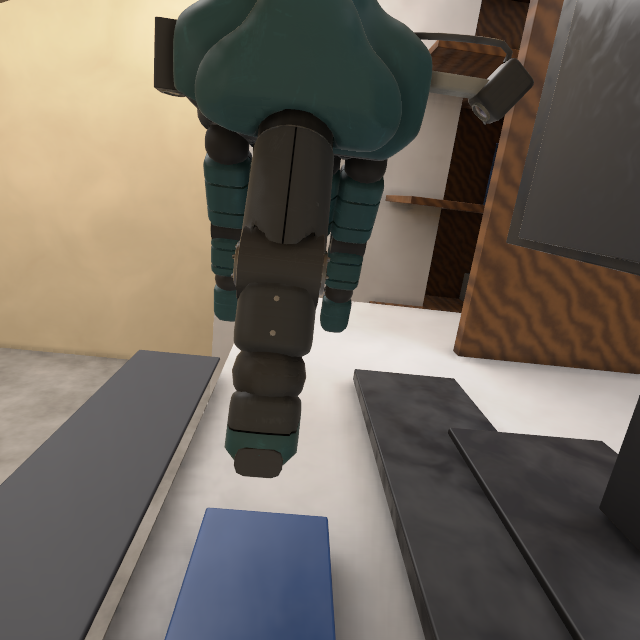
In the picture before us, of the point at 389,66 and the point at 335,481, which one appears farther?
the point at 335,481

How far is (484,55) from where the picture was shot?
1318mm

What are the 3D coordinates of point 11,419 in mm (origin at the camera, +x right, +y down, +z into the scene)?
(-1243, 401, 1730)

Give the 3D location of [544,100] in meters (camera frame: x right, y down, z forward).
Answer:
(0.272, -0.266, 0.520)

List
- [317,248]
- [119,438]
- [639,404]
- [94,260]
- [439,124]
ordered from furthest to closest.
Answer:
1. [94,260]
2. [439,124]
3. [119,438]
4. [639,404]
5. [317,248]

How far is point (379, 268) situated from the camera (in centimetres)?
193.2

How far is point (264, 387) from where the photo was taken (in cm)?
15.6

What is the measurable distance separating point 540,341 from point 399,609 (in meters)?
0.647

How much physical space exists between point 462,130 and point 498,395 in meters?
1.766

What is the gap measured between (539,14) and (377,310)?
0.635 meters

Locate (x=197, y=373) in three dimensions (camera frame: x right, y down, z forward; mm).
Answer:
(-152, 66, 534)

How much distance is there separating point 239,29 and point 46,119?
7.961ft

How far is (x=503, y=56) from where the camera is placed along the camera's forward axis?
1310mm

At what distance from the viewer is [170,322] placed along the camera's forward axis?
236.4cm

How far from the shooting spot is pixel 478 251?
30.01 inches

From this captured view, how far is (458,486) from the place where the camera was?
0.385 metres

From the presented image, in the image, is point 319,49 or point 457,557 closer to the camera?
point 319,49

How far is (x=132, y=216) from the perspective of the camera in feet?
7.206

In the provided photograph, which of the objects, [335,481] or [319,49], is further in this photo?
[335,481]

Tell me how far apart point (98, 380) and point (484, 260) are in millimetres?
2001

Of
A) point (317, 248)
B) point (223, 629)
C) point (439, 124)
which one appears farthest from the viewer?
point (439, 124)

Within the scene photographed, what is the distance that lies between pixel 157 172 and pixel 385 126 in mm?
2229

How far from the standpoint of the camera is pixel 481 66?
4.657 feet
